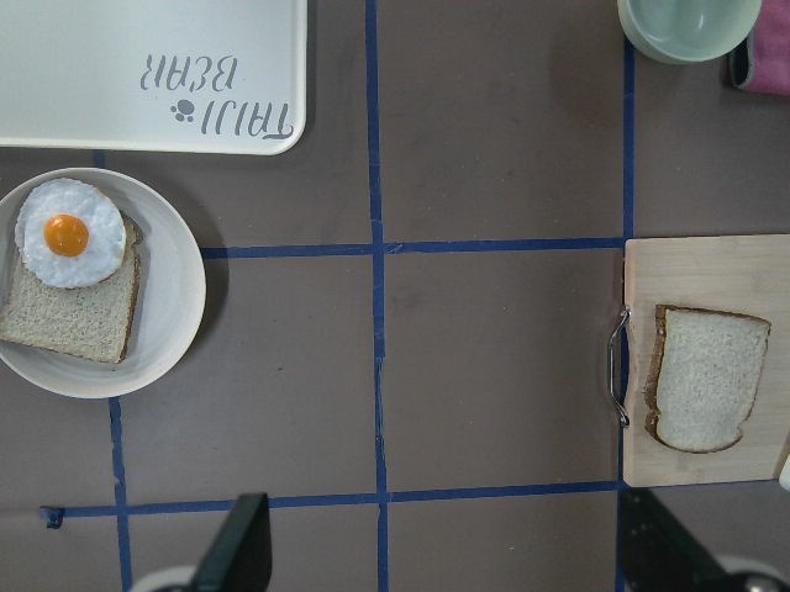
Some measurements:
The plate near (170, 296) sits on which side of the fingers, left or right?
A: right
B: left
-> B: left
Lining up with the fried egg near (69, 233) — what's the left/right and up/down move for the gripper?
A: 28.7 centimeters to the left, then 7.4 centimeters down
B: 28.7 centimeters to the right, then 7.4 centimeters up
C: 28.7 centimeters to the right, then 7.4 centimeters down
D: 28.7 centimeters to the left, then 7.4 centimeters up
-> D: 28.7 centimeters to the left, then 7.4 centimeters up
Where along the depth axis is the plate near (170, 296), counting from the camera?
A: 36.1 centimeters
B: 51.6 centimeters
-> B: 51.6 centimeters
In the approach direction, what's the distance between the fingertips and the fried egg near (69, 233)?
A: 32.9 centimeters
B: 51.1 centimeters
-> A: 32.9 centimeters
